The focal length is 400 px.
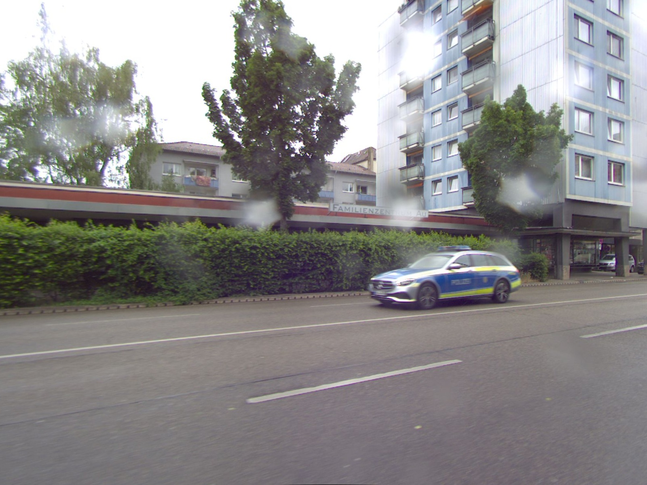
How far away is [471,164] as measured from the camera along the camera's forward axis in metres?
21.2

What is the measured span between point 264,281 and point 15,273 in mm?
6968

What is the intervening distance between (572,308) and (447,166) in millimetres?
23167

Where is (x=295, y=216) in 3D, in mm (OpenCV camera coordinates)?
(-1226, -1104, 17356)

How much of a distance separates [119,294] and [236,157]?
6504 millimetres

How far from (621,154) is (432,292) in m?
24.7

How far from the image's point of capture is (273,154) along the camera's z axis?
50.8 feet

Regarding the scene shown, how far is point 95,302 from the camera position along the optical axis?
445 inches

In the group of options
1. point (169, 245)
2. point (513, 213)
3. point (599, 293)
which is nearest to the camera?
point (169, 245)

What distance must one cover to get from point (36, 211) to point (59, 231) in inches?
158

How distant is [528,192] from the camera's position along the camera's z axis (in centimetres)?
2182

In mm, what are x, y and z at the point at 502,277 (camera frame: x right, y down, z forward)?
(5256, 979, 11559)

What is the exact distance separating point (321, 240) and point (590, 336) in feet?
32.3

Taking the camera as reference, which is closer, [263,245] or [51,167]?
[263,245]

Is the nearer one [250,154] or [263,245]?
[263,245]

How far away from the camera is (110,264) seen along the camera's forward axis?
39.2ft

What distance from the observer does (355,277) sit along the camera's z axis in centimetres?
1669

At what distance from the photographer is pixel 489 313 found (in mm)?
9013

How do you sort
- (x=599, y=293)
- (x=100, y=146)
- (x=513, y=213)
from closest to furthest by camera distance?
(x=599, y=293) → (x=513, y=213) → (x=100, y=146)

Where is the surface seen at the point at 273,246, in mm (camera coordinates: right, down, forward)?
(-1766, 129, 14063)

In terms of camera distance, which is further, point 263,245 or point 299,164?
point 299,164

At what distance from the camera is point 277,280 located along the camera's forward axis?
1434 centimetres

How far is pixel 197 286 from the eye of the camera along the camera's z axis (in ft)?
42.1
